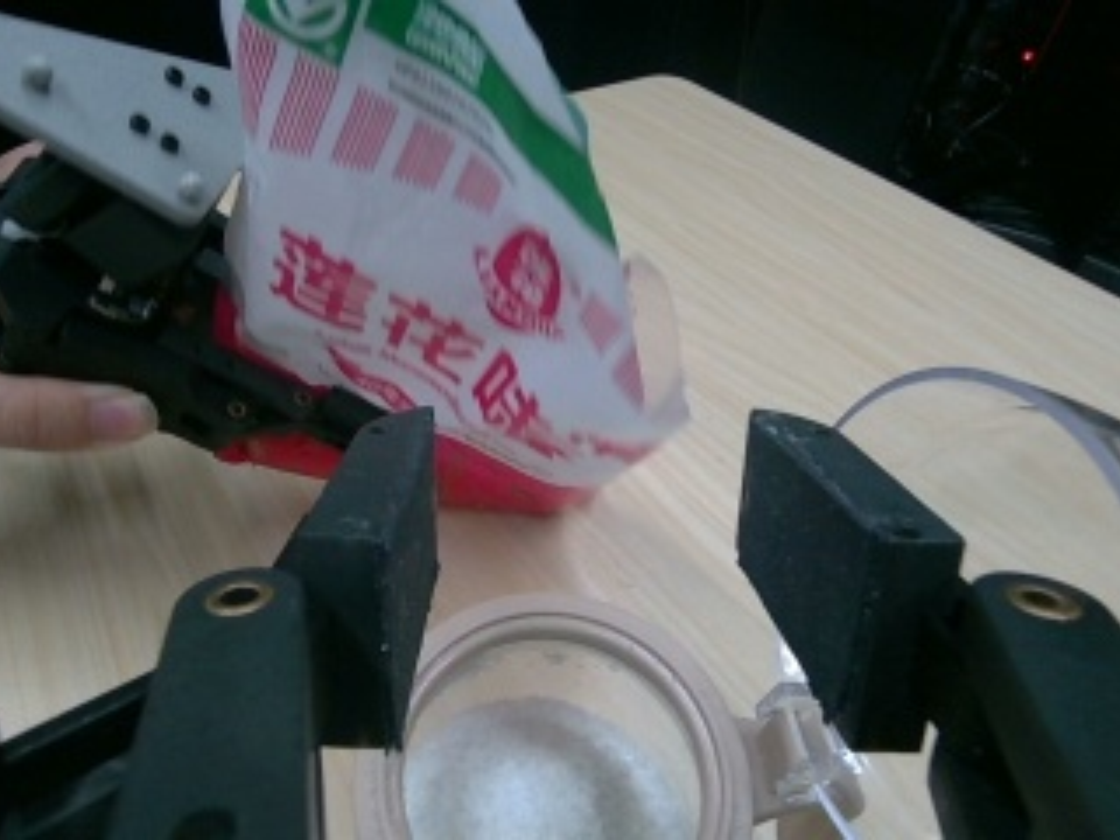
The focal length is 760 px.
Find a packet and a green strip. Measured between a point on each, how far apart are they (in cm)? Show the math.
Packet: pixel (428, 288), depth ≈ 19.8 cm
Green strip: pixel (565, 166), depth ≈ 18.4 cm
Gap across the image ≈ 4.4 cm
Depth gap = 19.8 - 18.4 = 1.4 cm
Distance = √(gap across the image² + depth gap²) = √(4.4² + 1.4²) = 4.6 cm
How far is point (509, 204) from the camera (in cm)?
18.4
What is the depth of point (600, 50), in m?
1.389
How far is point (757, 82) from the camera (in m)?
1.542
